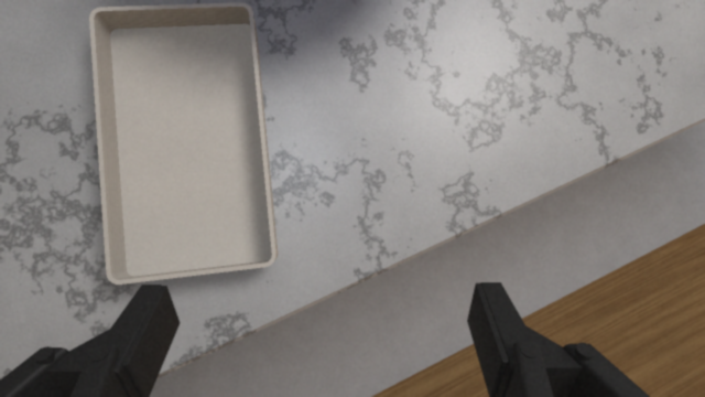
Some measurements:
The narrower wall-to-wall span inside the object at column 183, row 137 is 6.6 centimeters.
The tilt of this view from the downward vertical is 9 degrees.
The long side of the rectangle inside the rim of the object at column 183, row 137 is 11.7 centimeters.
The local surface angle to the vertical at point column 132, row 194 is 90 degrees.
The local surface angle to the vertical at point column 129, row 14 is 2 degrees.
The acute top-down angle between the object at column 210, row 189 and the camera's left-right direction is 84 degrees.
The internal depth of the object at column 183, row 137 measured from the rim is 1.6 centimeters.
